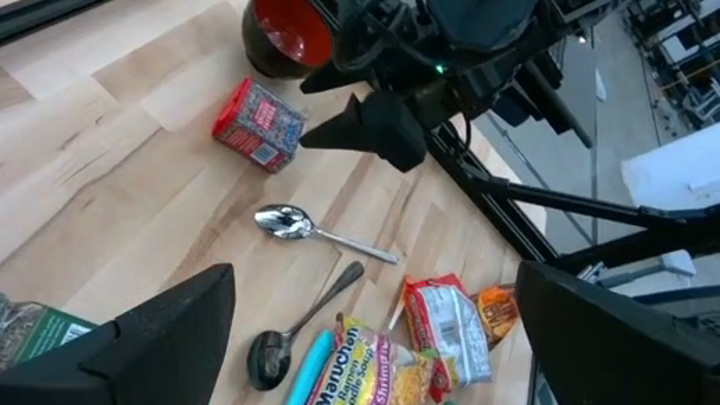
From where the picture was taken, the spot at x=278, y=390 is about 40 cm away.
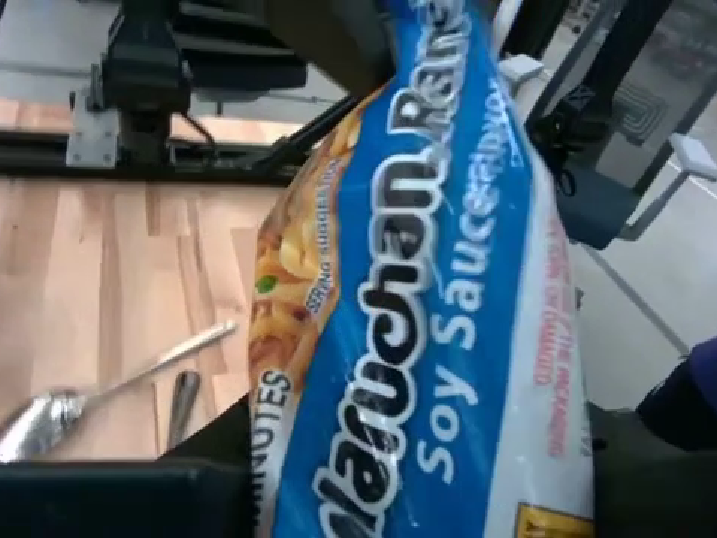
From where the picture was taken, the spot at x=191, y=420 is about 37 cm away.
